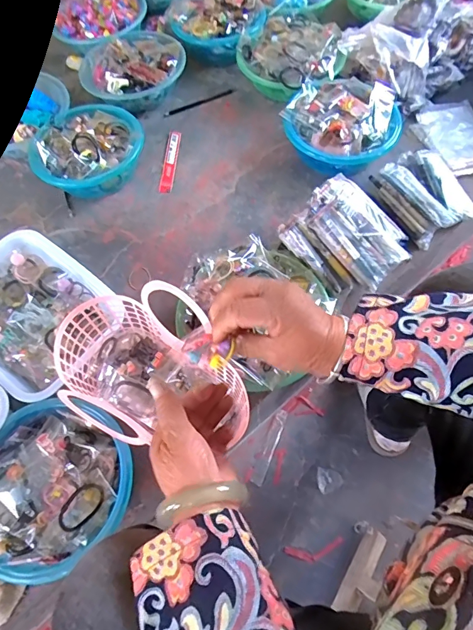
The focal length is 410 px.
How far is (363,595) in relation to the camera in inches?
25.96

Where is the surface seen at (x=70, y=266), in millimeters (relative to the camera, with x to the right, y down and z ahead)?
(-285, -83, 706)

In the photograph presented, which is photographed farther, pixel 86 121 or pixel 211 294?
pixel 86 121

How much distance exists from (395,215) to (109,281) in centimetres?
54.4

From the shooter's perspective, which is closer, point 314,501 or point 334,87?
point 314,501

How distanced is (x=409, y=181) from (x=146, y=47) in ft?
2.270

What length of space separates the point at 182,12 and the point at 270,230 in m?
0.655

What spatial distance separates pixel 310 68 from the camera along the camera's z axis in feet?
2.952

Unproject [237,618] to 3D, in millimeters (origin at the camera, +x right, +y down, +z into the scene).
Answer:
(1, 195, 263)

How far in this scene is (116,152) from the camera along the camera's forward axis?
821 millimetres

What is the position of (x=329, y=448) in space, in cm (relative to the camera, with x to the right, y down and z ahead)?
(18.1, 25.9, 79.7)

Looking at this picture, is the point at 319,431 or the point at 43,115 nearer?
the point at 319,431

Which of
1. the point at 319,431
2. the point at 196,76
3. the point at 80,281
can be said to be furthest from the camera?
the point at 196,76

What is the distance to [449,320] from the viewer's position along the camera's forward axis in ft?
1.092

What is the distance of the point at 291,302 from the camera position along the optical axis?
0.325 metres

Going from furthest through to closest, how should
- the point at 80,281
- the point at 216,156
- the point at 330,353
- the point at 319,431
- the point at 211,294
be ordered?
the point at 216,156 → the point at 319,431 → the point at 80,281 → the point at 211,294 → the point at 330,353

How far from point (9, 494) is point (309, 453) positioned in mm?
511

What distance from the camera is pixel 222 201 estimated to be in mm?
836

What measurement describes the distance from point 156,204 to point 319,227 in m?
0.360

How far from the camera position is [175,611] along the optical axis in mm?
273

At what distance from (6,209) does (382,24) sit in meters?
0.897

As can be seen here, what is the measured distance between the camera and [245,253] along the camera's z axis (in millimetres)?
683

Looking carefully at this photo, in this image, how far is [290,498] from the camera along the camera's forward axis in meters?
0.759
